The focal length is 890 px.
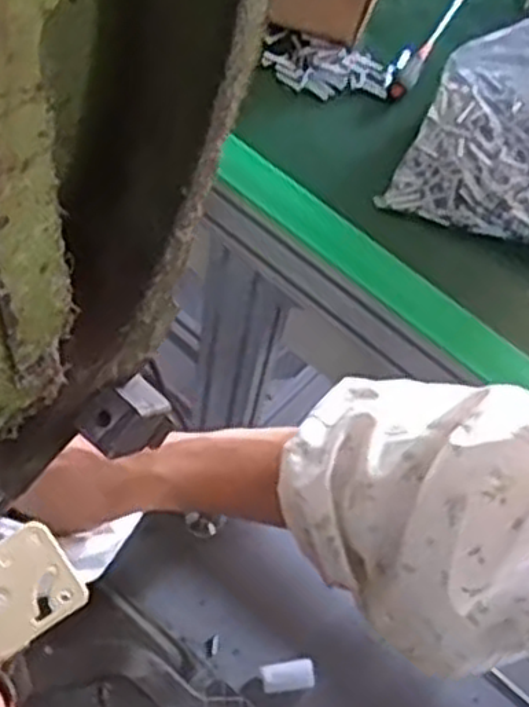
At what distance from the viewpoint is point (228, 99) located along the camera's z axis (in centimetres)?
21.1

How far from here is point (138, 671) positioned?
46.47 inches

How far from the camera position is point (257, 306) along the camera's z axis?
899 millimetres

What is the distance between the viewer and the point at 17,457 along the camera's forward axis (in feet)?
0.905

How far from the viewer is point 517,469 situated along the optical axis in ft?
1.214

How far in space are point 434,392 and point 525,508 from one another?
10.0 centimetres

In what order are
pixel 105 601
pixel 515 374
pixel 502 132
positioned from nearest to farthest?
pixel 515 374
pixel 502 132
pixel 105 601

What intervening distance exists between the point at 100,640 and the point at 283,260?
0.701 metres

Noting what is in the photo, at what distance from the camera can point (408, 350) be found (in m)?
0.763

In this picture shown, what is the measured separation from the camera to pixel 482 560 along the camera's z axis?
0.360m

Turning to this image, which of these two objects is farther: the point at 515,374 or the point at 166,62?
the point at 515,374

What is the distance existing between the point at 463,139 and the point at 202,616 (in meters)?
0.903

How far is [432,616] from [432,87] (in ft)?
1.932

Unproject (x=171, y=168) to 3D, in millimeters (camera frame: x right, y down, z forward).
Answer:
(-23, -45, 226)

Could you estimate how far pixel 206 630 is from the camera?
1.413 m

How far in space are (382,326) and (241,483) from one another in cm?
34.3

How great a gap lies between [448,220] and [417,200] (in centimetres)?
3.2

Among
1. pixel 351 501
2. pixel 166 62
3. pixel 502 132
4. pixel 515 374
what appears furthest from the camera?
pixel 502 132

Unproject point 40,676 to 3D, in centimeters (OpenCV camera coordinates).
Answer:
(-31.6, 45.6, 120.5)

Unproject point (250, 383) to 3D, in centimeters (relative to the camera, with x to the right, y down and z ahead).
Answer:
(-1.6, 3.5, 102.4)

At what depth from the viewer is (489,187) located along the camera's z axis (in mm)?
788

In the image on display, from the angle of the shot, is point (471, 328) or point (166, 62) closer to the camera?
point (166, 62)

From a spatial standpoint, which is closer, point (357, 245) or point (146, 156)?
point (146, 156)
